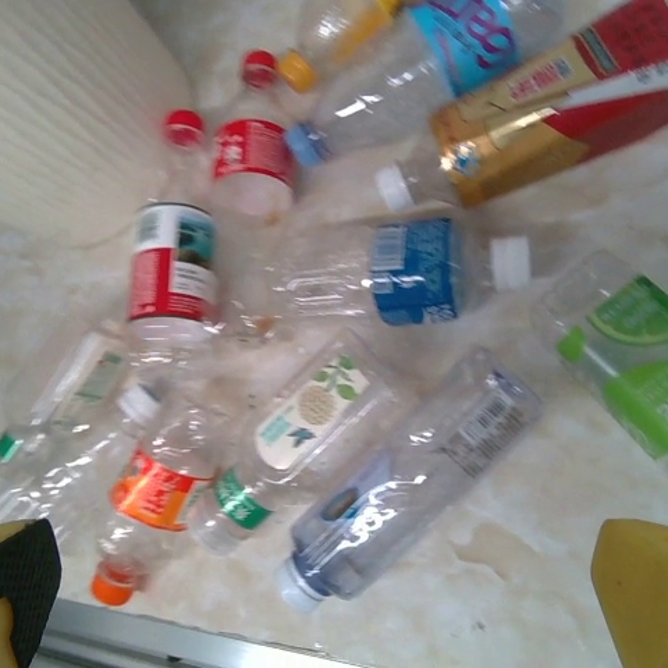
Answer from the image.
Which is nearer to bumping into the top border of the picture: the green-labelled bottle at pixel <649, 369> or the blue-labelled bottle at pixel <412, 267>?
the blue-labelled bottle
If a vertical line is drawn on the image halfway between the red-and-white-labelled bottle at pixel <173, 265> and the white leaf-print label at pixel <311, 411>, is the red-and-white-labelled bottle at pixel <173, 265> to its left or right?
left
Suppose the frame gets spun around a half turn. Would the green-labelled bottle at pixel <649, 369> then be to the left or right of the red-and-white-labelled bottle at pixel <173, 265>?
left
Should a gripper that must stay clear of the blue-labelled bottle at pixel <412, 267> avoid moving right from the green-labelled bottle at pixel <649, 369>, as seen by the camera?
no
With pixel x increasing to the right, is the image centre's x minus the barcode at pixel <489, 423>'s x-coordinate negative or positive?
negative
